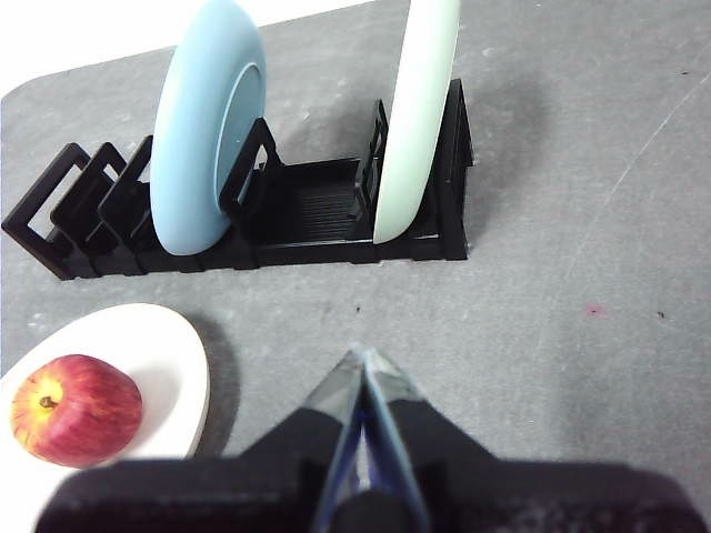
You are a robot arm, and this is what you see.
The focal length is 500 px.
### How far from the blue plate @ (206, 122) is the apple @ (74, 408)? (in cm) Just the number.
19.8

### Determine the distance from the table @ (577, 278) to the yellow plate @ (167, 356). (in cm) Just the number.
31.0

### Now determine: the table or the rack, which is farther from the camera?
rack

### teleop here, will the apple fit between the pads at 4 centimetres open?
no

